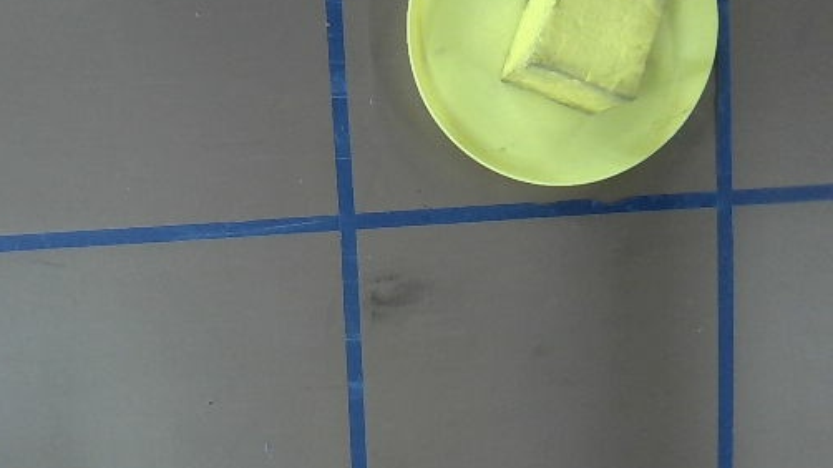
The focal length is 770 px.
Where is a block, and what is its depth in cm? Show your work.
Position in the image: (588, 29)
Edges: (522, 14), (647, 58)
Size in the image = sqrt((647 - 522)^2 + (58 - 14)^2) = 133 px
Real size ≈ 7.6 cm
Distance from the camera = focal length * real size / size in the image = 770 * 7.6 / 133 = 44.0 cm
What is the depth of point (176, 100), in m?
0.470
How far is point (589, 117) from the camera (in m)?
0.470
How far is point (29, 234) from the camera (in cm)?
47.7
